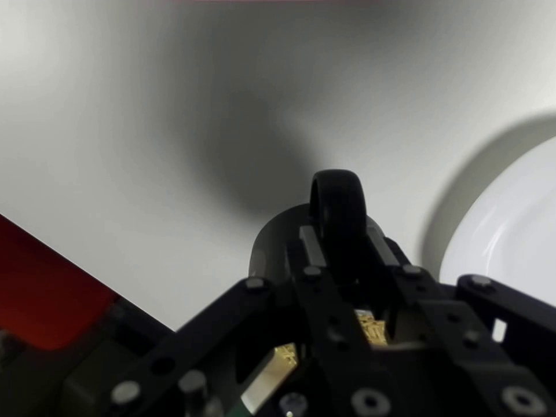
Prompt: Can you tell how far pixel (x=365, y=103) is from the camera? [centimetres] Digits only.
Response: 33.7

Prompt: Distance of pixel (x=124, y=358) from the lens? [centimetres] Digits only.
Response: 145.3

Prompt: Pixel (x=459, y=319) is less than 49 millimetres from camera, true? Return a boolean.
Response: False

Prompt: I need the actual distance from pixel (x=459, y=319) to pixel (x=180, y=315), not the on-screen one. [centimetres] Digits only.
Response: 46.3

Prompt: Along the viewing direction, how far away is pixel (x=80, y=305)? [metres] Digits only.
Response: 0.635

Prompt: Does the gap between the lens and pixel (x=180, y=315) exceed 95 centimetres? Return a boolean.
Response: False

